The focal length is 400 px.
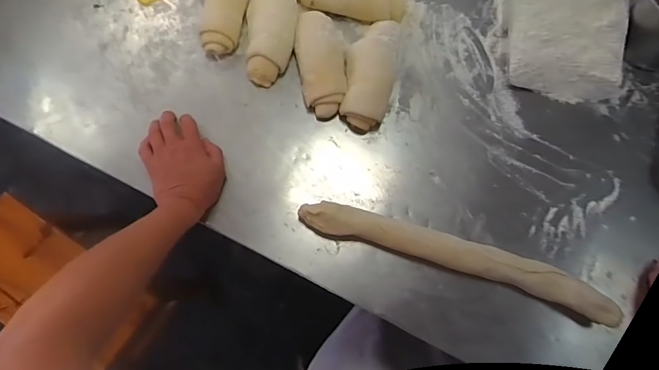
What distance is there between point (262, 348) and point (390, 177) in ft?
3.062

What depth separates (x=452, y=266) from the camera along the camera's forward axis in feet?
1.789

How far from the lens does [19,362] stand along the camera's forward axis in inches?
10.98

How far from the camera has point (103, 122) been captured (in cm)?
61.8

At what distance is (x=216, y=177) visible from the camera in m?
0.579

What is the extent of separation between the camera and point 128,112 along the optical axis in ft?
2.037

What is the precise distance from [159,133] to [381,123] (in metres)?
0.331

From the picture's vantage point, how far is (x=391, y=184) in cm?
59.8

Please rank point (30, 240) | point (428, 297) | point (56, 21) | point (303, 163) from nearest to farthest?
point (428, 297) → point (303, 163) → point (56, 21) → point (30, 240)

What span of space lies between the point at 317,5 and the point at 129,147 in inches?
15.15

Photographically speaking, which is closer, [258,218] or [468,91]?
[258,218]

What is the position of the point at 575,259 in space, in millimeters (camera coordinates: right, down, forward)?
(345, 104, 563)

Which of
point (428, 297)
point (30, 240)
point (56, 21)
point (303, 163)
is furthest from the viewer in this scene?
point (30, 240)

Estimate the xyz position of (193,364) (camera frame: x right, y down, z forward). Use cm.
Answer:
(-41.3, 54.6, 121.8)

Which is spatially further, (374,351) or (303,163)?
(374,351)

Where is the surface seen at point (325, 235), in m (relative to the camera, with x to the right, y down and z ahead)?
(-0.006, 0.071, 0.567)

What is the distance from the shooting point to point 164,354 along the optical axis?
117.5 centimetres

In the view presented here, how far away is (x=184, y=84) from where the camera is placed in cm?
65.0

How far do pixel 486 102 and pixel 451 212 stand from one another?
0.198 metres

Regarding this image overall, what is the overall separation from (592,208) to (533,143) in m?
0.125

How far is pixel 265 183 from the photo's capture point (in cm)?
59.0

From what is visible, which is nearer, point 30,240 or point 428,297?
point 428,297

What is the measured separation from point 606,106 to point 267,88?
55.7 cm
